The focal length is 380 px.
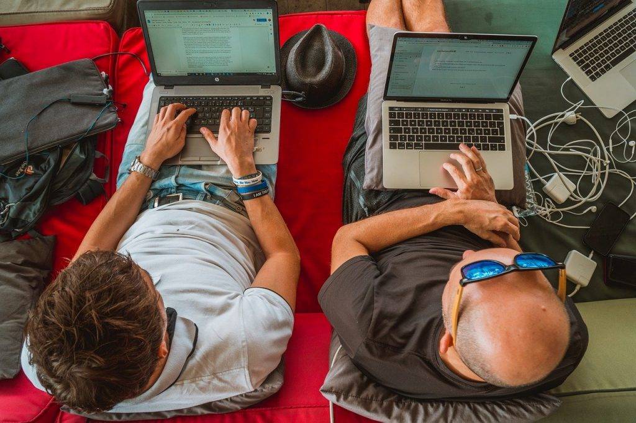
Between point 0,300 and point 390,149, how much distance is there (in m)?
1.39

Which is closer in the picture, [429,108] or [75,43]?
[429,108]

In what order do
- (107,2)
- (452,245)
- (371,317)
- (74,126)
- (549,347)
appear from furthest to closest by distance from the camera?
(107,2) > (74,126) > (452,245) > (371,317) > (549,347)

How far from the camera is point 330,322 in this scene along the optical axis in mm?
1078

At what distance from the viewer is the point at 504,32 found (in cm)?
167

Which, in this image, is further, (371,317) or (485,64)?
(485,64)

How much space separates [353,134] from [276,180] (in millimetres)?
359

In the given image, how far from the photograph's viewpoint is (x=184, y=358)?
930mm

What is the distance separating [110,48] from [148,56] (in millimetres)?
507

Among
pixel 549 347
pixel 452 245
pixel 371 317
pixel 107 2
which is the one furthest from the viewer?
pixel 107 2

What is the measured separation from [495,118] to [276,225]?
850mm

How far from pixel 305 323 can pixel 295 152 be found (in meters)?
0.68

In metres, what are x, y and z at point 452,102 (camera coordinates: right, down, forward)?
(0.47, -0.38, 1.33)

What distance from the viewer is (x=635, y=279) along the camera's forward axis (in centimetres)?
137

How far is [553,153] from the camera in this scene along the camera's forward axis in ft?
4.92

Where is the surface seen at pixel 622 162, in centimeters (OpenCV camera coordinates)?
(119, -19, 149)

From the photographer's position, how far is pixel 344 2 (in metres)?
2.18

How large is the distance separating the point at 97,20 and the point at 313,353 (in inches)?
67.6

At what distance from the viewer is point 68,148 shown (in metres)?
1.45

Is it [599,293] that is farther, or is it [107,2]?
[107,2]

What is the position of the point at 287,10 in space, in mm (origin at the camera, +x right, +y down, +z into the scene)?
(-178, -1165, 2207)

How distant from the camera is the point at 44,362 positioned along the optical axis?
0.78 m

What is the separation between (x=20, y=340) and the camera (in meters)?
1.23
